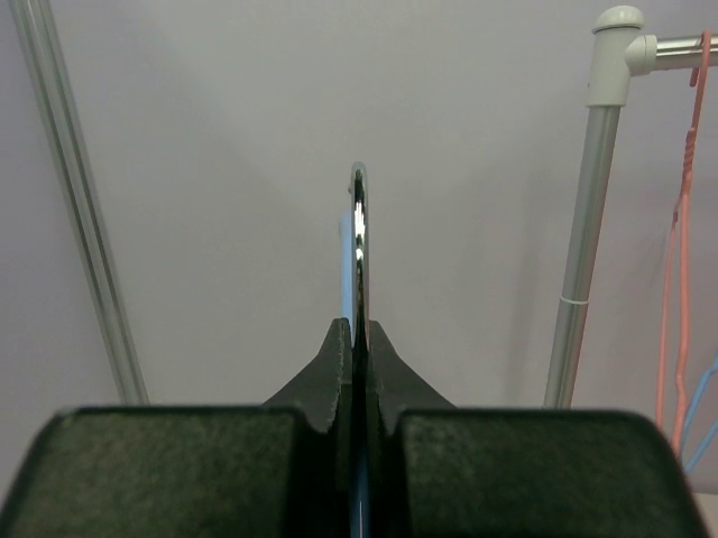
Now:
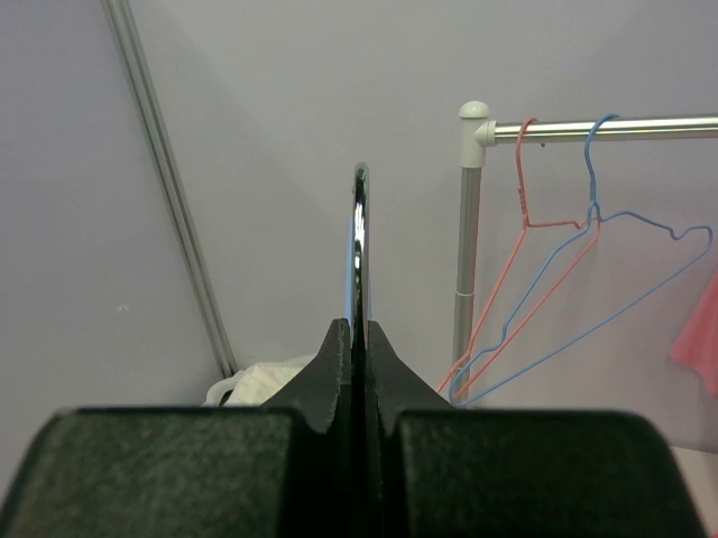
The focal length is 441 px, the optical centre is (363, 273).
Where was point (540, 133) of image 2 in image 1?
out of view
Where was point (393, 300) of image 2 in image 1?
[393, 332]
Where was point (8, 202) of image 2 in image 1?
out of view
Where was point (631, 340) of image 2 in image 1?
[692, 367]
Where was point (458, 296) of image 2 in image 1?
[565, 304]
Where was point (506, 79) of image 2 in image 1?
[564, 42]
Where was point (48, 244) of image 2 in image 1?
out of view
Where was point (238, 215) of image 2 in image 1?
[177, 221]
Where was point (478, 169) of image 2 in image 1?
[617, 110]
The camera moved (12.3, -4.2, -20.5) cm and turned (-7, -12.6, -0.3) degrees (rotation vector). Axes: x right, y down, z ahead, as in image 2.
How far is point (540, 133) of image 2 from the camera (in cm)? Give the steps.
In image 1: out of view, so can't triangulate
Depth ≈ 40.7 cm
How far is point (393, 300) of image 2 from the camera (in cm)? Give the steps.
In image 1: (393, 332)
Lens distortion: small
Corrected for the turn = (393, 332) rotated by (7, 12.6, 0.3) degrees = (493, 279)
Parallax in x = 493 - 393 = 100 px
Pixels from centre = 493 - 363 = 130 px
Depth = (focal length * move right - pixels from centre * move ahead) / parallax = (441 * 12.3 - 130 * (-20.5)) / 100 = (5424.3 - (-2665)) / 100 = 8089.3 / 100 = 80.9 cm
